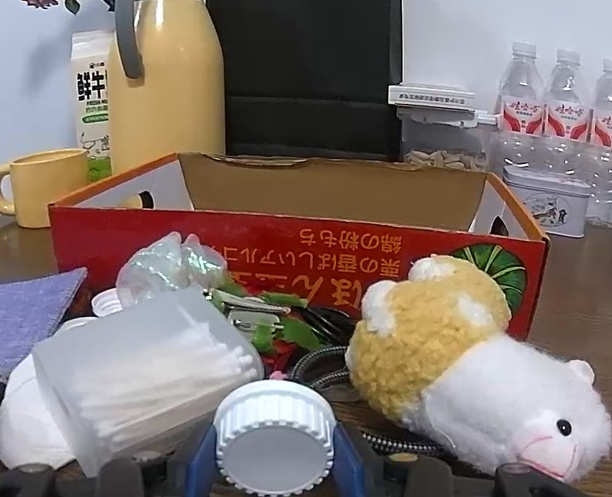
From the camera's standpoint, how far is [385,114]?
1.969 feet

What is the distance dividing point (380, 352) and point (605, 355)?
197 mm

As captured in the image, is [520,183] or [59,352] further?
[520,183]

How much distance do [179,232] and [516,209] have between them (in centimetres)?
23.9

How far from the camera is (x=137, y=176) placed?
455 mm

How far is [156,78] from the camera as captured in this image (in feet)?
1.718

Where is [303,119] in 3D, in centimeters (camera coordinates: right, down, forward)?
(-0.2, -16.3, 63.8)

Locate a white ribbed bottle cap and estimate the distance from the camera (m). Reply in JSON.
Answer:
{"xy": [276, 444], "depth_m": 0.134}

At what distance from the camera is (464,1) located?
24.97 inches

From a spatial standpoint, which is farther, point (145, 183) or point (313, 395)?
point (145, 183)

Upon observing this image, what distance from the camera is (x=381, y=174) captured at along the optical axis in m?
0.507

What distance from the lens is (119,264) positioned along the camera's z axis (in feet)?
1.091

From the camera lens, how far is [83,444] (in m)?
0.180

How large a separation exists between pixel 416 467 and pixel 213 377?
0.432 ft

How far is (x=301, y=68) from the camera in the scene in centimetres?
62.4

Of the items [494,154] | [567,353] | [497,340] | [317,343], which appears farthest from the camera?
[494,154]

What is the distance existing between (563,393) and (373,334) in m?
0.079

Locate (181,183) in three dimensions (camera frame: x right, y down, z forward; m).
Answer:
(-0.130, -0.070, 0.538)

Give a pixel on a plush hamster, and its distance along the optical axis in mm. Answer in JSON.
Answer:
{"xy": [470, 367], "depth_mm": 180}
